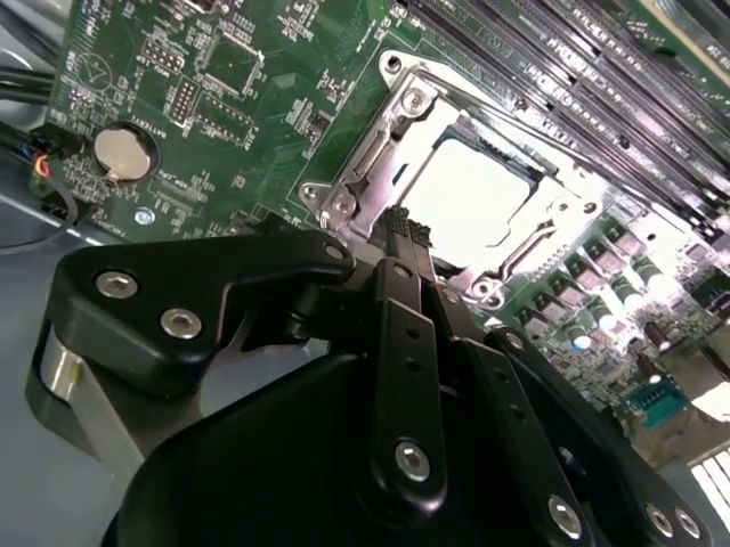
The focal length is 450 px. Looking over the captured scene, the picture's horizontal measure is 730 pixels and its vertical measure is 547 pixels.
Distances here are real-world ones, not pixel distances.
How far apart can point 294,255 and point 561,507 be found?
6.9 centimetres

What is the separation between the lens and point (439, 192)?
0.545 ft

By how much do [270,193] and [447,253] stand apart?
0.074 m

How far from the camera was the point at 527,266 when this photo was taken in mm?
191

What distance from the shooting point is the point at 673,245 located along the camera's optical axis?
18.5 cm

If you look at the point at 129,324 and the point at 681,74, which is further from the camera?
the point at 681,74

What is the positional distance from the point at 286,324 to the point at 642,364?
0.192 m

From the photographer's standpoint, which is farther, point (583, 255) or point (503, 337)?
point (583, 255)

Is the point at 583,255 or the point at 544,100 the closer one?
the point at 544,100

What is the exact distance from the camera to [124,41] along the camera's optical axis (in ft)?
0.489

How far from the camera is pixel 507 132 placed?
0.159 m

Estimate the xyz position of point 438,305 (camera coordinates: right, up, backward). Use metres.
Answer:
(0.019, -0.009, -0.116)

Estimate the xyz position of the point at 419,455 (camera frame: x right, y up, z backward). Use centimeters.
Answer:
(0.8, -2.6, -6.4)

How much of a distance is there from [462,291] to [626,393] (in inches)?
4.62

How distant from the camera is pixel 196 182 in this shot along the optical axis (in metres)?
0.176

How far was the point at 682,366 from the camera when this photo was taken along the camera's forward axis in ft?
0.682

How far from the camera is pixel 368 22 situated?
0.471 feet
